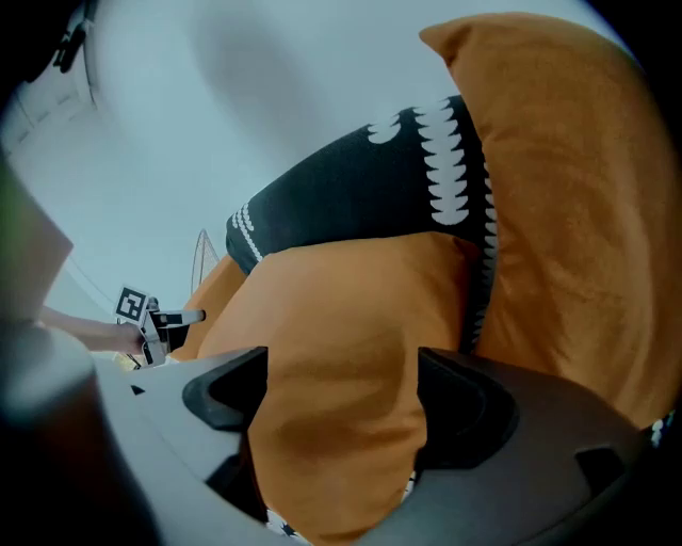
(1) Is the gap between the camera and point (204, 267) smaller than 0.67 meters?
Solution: no
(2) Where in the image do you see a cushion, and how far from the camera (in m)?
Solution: (342, 331), 0.155 meters
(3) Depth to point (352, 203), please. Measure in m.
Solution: 0.251
